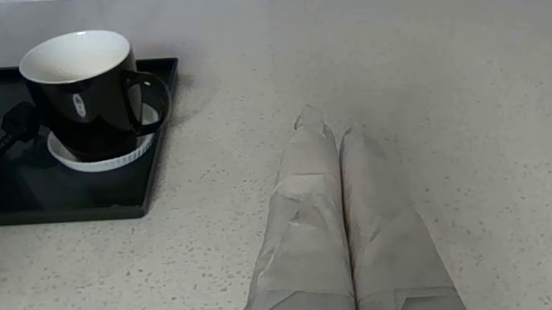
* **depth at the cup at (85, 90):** 0.411 meters.
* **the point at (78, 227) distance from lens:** 0.404 meters.
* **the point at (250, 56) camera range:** 0.584 meters.
